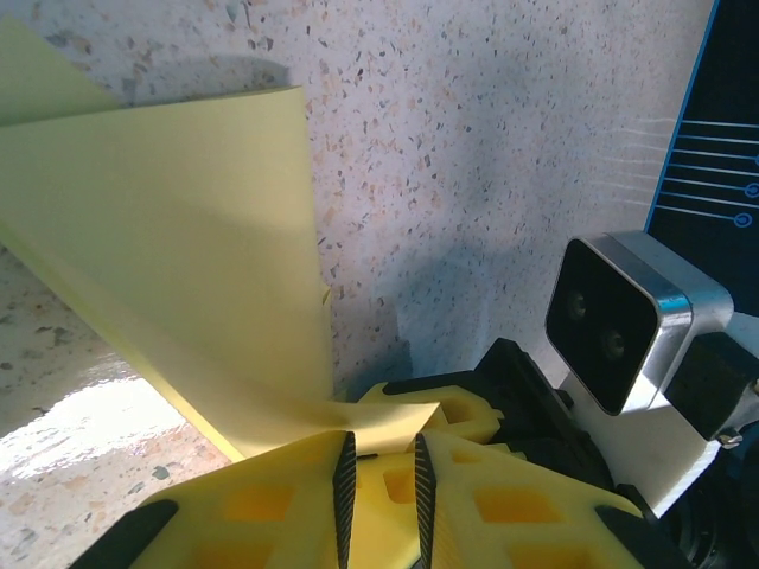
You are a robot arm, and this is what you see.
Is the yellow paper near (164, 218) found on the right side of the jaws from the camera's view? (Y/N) N
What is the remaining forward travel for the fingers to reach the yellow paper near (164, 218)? 20 mm
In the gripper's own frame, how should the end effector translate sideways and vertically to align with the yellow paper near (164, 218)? left by 45 mm; up by 43 mm
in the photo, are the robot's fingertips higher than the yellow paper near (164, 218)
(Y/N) N
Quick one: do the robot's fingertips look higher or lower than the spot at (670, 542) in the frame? higher
